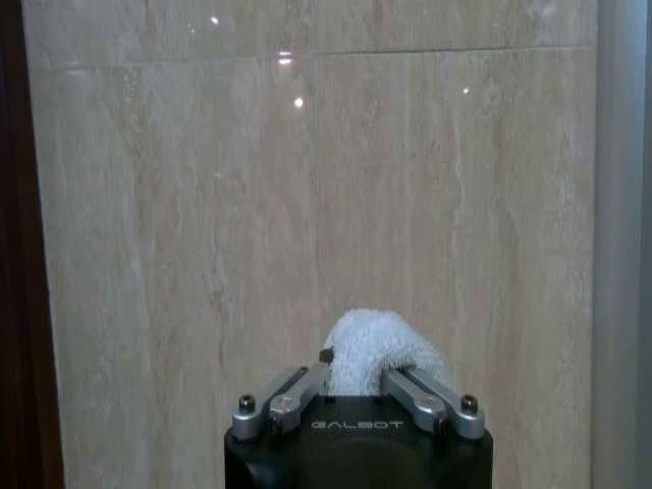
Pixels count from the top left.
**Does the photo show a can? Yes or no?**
No.

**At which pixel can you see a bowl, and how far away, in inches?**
I don't see the bowl anywhere in the frame.

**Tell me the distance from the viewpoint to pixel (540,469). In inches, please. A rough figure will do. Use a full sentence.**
Seen from the camera, pixel (540,469) lies at a depth of 12 inches.

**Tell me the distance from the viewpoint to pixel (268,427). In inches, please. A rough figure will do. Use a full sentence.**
Seen from the camera, pixel (268,427) lies at a depth of 5 inches.

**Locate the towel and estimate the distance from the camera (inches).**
(372,349), 6 inches

